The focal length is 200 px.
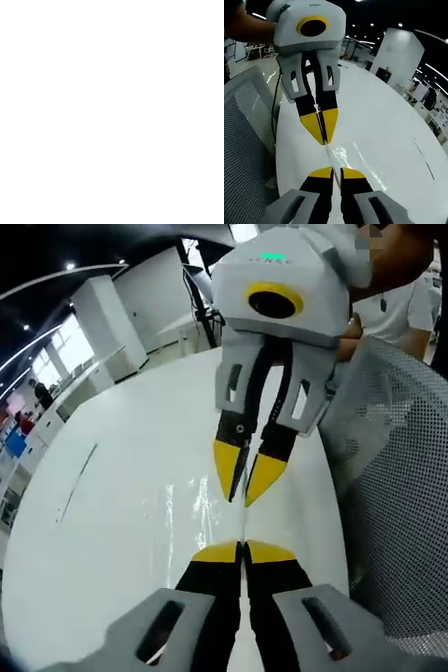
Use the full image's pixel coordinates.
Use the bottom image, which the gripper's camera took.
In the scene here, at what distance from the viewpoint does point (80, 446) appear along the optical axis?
57.7 centimetres

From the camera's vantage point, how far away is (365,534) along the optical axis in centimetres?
16.8

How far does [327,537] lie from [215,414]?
0.310 meters

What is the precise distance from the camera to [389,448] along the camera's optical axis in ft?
0.498

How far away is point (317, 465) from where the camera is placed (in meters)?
0.253

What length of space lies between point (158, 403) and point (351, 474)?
51.1 centimetres

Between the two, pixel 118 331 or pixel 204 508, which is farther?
pixel 118 331

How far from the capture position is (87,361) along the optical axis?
3.582m

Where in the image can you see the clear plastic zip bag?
[203, 508]

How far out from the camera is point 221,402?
0.161 m

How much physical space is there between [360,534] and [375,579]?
0.063m

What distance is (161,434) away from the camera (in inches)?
16.83

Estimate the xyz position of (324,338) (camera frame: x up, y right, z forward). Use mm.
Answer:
(71, 62, 100)

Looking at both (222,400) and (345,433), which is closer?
(222,400)

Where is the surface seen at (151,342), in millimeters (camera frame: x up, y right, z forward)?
(2703, -1923, 4357)

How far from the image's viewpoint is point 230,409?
0.521 ft

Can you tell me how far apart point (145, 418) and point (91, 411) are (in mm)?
540

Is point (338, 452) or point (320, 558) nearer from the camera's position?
point (320, 558)

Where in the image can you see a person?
[393,302]

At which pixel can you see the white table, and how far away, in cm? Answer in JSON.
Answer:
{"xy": [94, 541], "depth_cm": 28.7}
